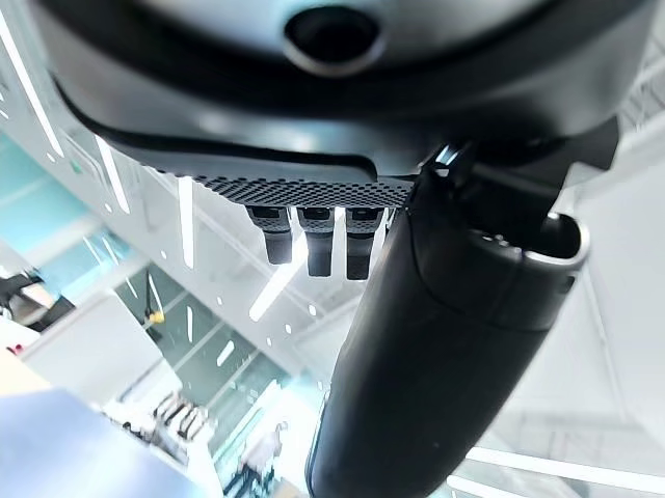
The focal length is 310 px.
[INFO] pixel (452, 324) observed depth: 3 inches
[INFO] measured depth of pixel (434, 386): 3 inches
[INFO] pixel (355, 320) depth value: 4 inches
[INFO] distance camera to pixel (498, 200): 2 inches
